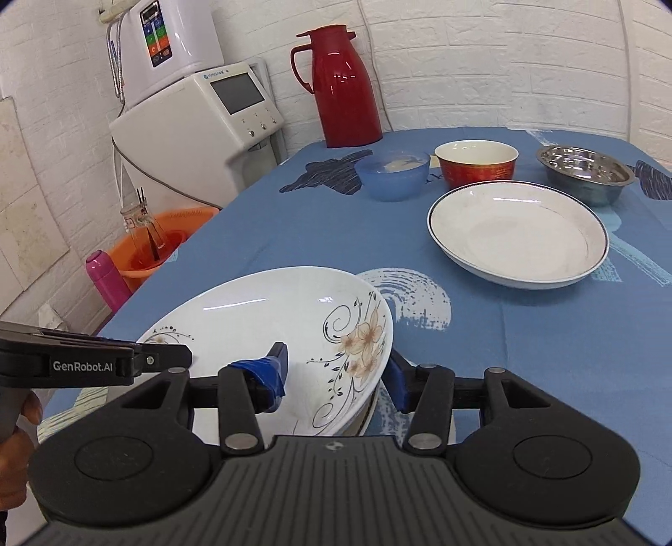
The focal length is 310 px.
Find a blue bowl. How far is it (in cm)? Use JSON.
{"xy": [393, 177], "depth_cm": 35.9}
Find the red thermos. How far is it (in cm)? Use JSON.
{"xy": [345, 84], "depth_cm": 60.1}
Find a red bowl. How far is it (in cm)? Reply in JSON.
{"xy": [475, 168], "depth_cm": 31.2}
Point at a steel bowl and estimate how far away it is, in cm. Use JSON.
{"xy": [586, 172], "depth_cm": 31.4}
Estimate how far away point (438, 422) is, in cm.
6.3
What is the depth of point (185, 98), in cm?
57.5
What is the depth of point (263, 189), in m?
0.56
